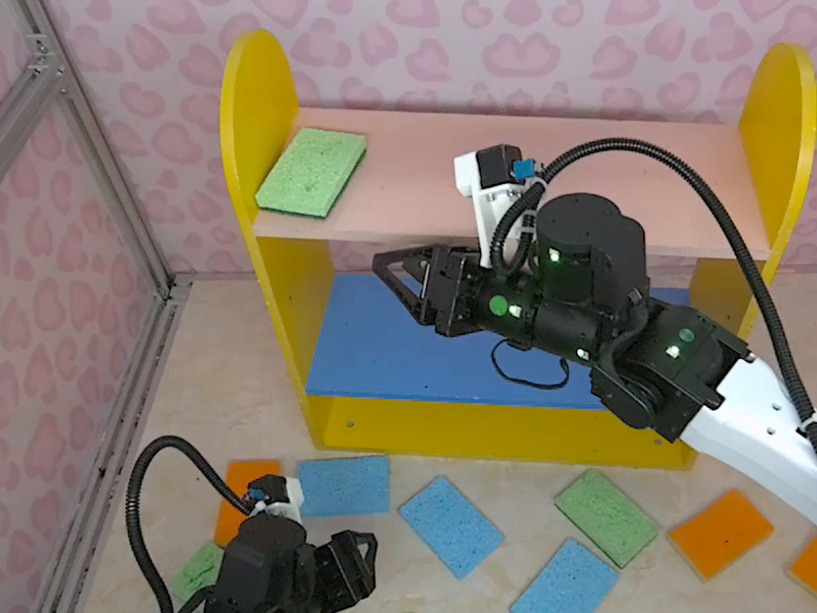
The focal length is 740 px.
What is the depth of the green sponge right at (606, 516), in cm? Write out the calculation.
Physical span ≈ 12.2 cm
Edge pixels: (571, 481), (642, 552)
Span in the image = √((642 − 571)² + (552 − 481)²) = 100 px
Distance from the camera = focal length × physical span ÷ span in the image = 740 × 12.2 ÷ 100 = 90.3 cm
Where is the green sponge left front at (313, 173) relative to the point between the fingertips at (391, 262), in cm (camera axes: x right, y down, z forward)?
-8.6, -9.7, 9.0
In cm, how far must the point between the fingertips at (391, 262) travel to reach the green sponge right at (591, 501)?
46.8
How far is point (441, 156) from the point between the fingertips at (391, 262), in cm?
10.8
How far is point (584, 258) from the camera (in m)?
0.476
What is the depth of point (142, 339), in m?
1.215
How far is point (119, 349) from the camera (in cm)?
116.3
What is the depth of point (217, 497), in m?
0.698
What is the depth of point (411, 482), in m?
0.983
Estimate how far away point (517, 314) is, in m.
0.552
